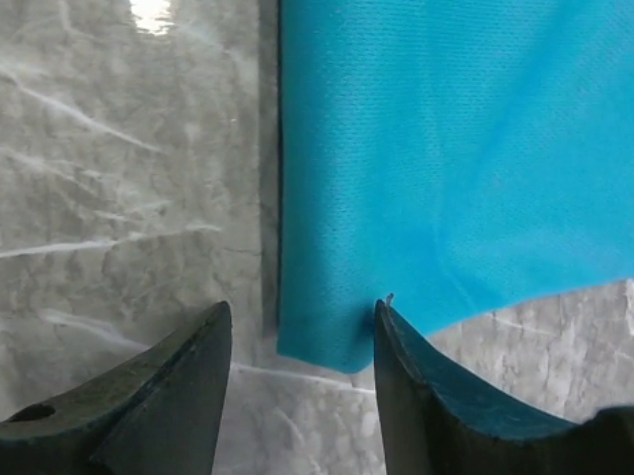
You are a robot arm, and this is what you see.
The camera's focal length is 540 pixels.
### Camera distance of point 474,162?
17.3 cm.

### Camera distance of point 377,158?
14.8 cm.

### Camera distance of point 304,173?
14.4 cm.

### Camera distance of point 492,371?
21.7 cm.

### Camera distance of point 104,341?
14.2 cm.

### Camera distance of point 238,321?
15.9 cm.

